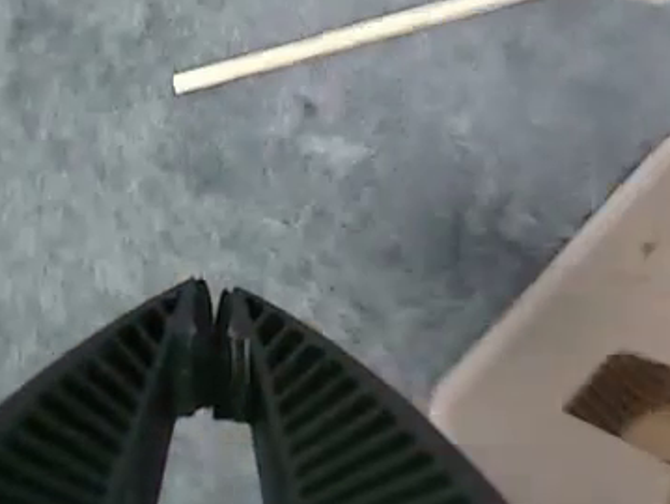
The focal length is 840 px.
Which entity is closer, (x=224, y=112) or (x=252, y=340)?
(x=252, y=340)

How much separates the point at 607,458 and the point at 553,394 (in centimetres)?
3.5

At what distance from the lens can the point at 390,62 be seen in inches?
10.53

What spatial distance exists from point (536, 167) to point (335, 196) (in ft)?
0.23

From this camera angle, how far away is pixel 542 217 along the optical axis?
0.922 ft

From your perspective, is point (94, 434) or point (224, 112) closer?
point (94, 434)

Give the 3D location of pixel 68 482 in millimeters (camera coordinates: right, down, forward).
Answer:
(-29, 25, 92)

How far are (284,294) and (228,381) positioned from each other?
5.35 inches

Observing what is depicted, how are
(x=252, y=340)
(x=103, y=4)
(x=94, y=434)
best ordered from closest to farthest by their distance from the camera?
(x=94, y=434), (x=252, y=340), (x=103, y=4)

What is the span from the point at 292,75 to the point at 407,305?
0.08m

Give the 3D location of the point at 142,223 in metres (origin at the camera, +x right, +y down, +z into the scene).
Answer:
(-0.058, -0.009, 0.250)

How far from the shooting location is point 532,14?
0.28m

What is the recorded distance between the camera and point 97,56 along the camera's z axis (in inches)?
9.67

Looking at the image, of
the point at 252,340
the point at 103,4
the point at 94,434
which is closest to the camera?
the point at 94,434

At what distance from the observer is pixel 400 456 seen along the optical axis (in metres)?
0.10

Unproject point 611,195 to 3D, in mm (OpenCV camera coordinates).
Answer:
(92, -19, 288)

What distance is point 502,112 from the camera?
27.7 cm

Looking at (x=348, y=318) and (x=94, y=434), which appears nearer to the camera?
(x=94, y=434)

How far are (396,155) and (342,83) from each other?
0.095 feet

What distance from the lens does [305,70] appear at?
10.27 inches

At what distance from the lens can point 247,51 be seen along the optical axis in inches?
10.10

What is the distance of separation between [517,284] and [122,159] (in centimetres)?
13.3

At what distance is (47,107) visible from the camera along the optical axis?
0.796ft
